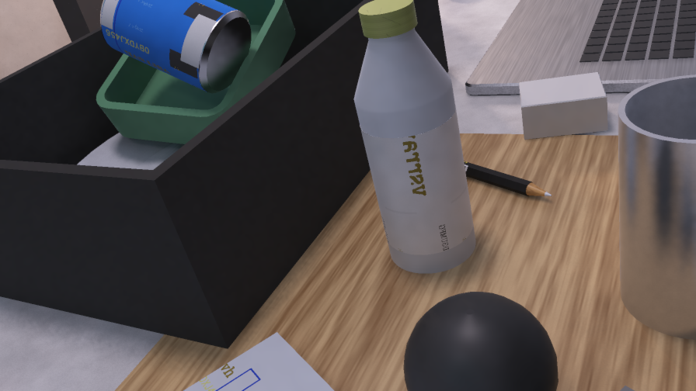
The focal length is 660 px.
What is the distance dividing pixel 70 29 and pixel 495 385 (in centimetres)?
225.6

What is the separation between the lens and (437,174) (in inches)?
15.00

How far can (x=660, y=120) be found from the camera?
33.5 cm

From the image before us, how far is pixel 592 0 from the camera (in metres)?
0.733

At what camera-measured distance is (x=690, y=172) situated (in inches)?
11.07

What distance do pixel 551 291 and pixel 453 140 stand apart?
4.05 inches

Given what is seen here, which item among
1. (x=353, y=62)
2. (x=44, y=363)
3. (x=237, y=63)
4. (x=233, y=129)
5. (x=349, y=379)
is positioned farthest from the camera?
(x=237, y=63)

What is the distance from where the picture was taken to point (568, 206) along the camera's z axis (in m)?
0.443

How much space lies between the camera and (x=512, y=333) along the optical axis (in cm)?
27.4

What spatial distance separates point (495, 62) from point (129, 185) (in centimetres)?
41.3

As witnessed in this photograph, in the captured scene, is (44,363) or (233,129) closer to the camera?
(233,129)

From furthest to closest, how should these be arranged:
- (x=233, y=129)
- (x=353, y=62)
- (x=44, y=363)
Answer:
(x=353, y=62)
(x=44, y=363)
(x=233, y=129)

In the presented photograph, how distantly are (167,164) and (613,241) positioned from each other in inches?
10.45

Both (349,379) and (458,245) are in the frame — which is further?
(458,245)

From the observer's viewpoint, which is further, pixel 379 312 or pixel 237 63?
pixel 237 63

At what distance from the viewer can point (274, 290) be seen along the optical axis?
437 mm

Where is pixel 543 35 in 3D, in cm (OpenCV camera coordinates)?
(19.9, -16.4, 67.8)

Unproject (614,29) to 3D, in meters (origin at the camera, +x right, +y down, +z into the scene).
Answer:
(0.261, -0.162, 0.649)

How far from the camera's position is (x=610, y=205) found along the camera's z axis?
434 millimetres

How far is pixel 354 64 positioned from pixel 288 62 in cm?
7.9

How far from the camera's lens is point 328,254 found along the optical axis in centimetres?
45.8

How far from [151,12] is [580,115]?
1.158 ft

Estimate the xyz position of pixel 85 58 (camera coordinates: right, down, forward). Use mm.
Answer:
(-253, -132, 640)
